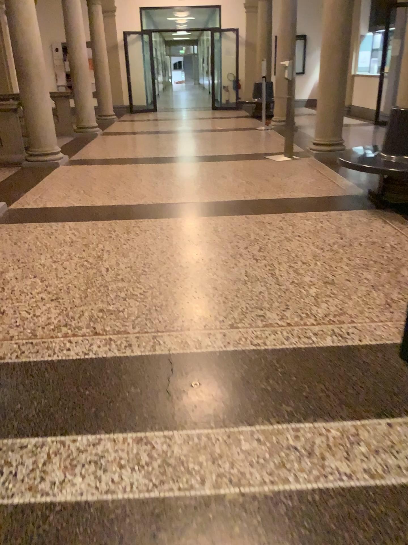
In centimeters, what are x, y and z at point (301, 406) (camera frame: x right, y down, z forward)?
(40, 56, 181)

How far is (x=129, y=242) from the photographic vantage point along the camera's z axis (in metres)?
3.57

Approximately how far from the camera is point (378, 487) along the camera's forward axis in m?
1.46

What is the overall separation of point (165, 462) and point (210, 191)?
360 cm

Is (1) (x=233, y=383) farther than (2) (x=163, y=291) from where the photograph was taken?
No

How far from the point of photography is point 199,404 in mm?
1845

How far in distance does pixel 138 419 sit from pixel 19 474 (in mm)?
457

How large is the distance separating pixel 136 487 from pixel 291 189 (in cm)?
389

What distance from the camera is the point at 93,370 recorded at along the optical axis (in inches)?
81.6

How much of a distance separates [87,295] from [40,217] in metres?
1.84

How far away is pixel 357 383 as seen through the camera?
1.94 metres

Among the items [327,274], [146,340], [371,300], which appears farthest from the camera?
[327,274]

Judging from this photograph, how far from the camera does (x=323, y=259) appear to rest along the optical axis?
3.14m

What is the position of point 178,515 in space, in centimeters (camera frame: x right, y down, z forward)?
(-8, 76, 139)

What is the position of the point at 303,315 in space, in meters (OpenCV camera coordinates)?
(0.55, 0.26, 2.47)

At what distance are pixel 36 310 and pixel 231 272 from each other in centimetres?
123

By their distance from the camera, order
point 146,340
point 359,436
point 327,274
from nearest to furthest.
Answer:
point 359,436 → point 146,340 → point 327,274

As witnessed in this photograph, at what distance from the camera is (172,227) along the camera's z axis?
3861mm

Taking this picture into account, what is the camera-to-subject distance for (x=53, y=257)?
3.34 metres

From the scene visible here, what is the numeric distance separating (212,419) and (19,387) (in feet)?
2.86

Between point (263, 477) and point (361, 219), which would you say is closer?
point (263, 477)

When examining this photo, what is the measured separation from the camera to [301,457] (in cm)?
158

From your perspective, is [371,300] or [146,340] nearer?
[146,340]
